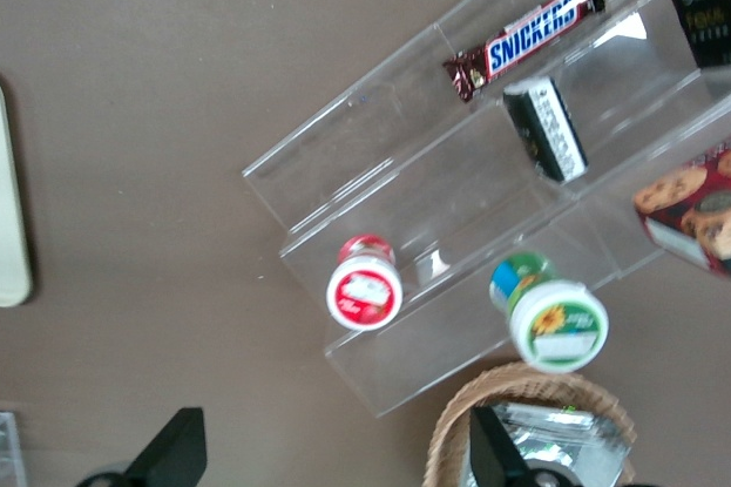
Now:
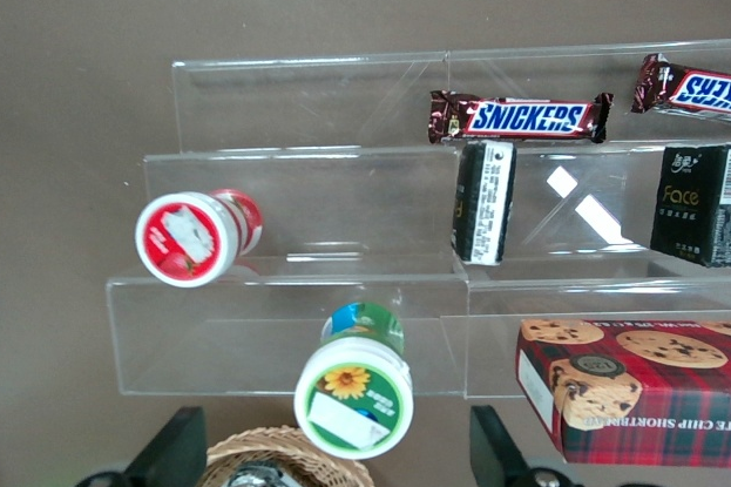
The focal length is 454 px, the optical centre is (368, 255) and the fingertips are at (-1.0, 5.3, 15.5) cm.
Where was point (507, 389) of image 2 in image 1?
[647, 251]
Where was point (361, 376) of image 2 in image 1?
[556, 312]
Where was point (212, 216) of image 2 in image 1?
[374, 267]
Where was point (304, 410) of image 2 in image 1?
[532, 355]
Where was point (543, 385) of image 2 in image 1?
[684, 240]
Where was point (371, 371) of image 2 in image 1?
[562, 304]
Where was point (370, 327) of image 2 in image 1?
[532, 274]
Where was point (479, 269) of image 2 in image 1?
[575, 181]
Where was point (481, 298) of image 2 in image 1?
[591, 200]
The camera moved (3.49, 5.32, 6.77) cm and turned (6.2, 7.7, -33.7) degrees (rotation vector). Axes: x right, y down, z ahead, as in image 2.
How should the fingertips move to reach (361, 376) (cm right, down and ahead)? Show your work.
In image 1: (556, 312)
Lens distortion: small
Corrected for the turn = (556, 312) rotated by (-6.2, -7.7, 33.7) degrees = (420, 435)
Disparity in x = 420 - 361 = 59 px
Pixels from centre = 420 - 368 = 52 px
Depth = (focal length * move right - pixels from centre * move ahead) / disparity = (454 * 3.49 - 52 * 6.77) / 59 = (1584.46 - 352.04) / 59 = 1232.42 / 59 = 20.9 cm
Right of the camera = (x - centre x) * depth / focal length = (361 - 368) * 20.9 / 454 = -0.3 cm
Down from the camera = (y - centre y) * depth / focal length = (376 - 255) * 20.9 / 454 = 5.6 cm
From the fingertips = (right, down, depth) - fingertips = (-0.3, 5.6, 20.9) - (-1.0, 5.3, 15.5) = (0.7, 0.3, 5.4) cm
Between the fingers? no
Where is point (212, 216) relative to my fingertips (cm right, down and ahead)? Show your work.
In image 1: (374, 267)
Lens distortion: small
Corrected for the turn = (374, 267) rotated by (-6.2, -7.7, 33.7) degrees = (294, 298)
Disparity in x = 294 - 212 = 82 px
Pixels from centre = 294 - 368 = -74 px
Depth = (focal length * move right - pixels from centre * move ahead) / disparity = (454 * 3.49 - (-74) * 6.77) / 82 = (1584.46 - (-500.98)) / 82 = 2085.44 / 82 = 25.4 cm
Right of the camera = (x - centre x) * depth / focal length = (212 - 368) * 25.4 / 454 = -8.7 cm
Down from the camera = (y - centre y) * depth / focal length = (216 - 255) * 25.4 / 454 = -2.2 cm
From the fingertips = (right, down, depth) - fingertips = (-8.7, -2.2, 25.4) - (-1.0, 5.3, 15.5) = (-7.7, -7.5, 9.9) cm
Between the fingers? no
